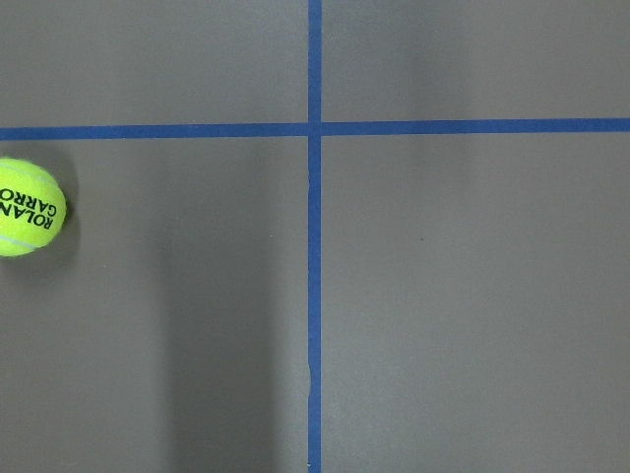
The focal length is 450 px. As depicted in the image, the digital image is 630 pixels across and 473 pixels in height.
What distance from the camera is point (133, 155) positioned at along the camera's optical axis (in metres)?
0.356

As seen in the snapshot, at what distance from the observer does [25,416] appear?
36.7 cm

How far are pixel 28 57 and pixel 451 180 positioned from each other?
345 mm

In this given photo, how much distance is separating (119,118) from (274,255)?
0.162 metres

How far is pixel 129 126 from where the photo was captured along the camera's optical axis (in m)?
0.355

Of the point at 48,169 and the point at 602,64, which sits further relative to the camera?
the point at 48,169

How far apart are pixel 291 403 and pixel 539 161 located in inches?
10.49

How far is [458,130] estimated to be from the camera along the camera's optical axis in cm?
34.4

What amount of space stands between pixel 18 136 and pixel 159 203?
0.126 m

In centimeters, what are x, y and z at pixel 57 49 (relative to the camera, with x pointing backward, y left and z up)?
(-35.6, 20.3, 14.5)

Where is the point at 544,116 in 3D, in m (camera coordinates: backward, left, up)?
(-0.341, -0.173, 0.089)

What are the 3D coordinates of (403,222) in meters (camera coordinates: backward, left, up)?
(-0.349, -0.067, 0.010)

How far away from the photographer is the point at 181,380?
14.19 inches

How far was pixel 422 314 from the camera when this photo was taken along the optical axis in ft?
1.150

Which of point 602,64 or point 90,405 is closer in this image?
point 602,64

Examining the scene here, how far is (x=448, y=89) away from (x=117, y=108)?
10.07 inches

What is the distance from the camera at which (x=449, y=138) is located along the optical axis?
34.5cm

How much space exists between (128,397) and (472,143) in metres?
0.335

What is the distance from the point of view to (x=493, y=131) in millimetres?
343

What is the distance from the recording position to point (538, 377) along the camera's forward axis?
1.145ft
